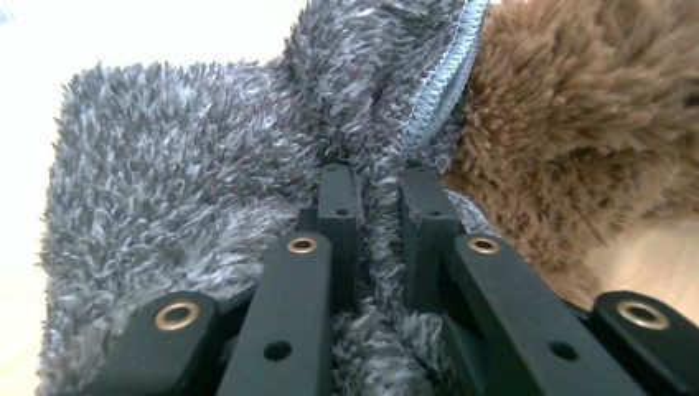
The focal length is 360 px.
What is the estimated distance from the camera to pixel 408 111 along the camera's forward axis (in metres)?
0.103

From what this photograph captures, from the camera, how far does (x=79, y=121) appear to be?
0.119 meters

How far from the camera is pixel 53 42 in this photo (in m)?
0.316

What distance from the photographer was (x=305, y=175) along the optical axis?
12.4 centimetres

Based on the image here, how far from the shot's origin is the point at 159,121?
120mm

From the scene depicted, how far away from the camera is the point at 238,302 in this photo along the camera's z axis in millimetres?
71

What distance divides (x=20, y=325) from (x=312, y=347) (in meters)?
0.208

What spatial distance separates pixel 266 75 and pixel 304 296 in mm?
98

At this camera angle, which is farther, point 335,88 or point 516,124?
point 516,124

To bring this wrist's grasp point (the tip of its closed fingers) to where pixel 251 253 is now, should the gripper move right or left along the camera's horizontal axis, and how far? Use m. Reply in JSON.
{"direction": "left", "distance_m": 0.032}

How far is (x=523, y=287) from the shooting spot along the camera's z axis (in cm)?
6.5

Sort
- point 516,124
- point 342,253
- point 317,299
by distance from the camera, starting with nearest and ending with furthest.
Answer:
point 317,299 → point 342,253 → point 516,124

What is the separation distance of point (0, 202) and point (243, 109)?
0.203m

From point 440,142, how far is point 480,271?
0.204 feet

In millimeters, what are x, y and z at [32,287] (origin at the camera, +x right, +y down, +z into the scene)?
(-169, 48, 190)

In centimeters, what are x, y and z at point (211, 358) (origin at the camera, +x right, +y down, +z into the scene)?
(-2.3, 2.7, 5.9)

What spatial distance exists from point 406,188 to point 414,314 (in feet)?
0.103

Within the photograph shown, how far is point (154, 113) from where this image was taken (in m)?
0.122

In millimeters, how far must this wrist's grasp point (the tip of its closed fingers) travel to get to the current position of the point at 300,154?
29

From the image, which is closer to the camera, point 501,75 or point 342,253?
point 342,253

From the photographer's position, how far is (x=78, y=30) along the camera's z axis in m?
0.327

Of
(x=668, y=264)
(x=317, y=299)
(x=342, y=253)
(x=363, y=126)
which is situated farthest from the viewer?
(x=668, y=264)

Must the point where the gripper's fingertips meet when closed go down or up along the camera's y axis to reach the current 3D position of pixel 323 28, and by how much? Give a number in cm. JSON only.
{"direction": "up", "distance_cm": 4.8}

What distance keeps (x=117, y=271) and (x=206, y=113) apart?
0.058 m

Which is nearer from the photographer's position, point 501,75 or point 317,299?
point 317,299

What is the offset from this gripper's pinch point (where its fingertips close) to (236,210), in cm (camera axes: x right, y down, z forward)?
(-4.1, 0.9, 0.8)

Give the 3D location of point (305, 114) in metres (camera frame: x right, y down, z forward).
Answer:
(-0.015, -0.029, 0.123)
